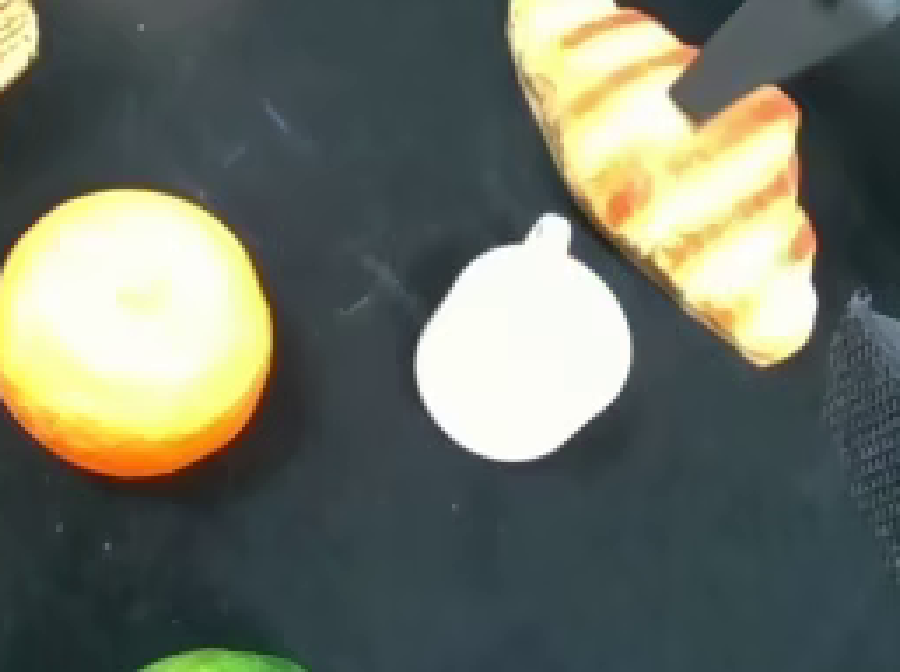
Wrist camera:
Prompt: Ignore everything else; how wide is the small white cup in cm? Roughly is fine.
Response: 6 centimeters

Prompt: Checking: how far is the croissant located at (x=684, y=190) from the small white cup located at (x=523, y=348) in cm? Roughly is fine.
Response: 9 centimeters

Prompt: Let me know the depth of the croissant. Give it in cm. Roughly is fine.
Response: 35 centimeters

